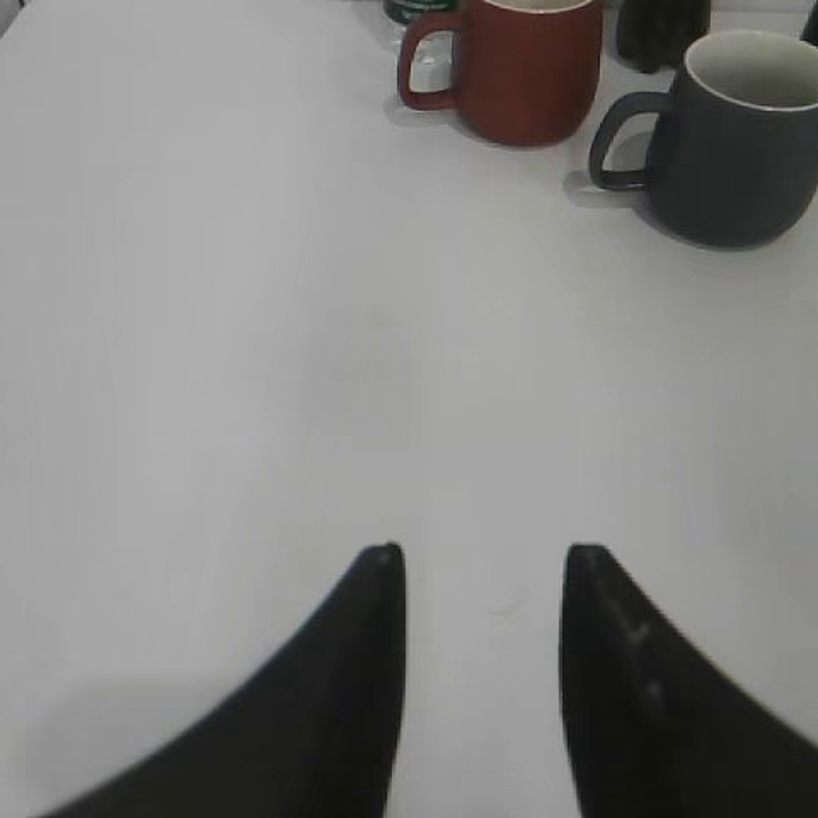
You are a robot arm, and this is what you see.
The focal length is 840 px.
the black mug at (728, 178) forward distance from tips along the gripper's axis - 33 centimeters
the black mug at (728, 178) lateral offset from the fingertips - right by 13 centimeters
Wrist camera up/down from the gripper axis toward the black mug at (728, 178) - up
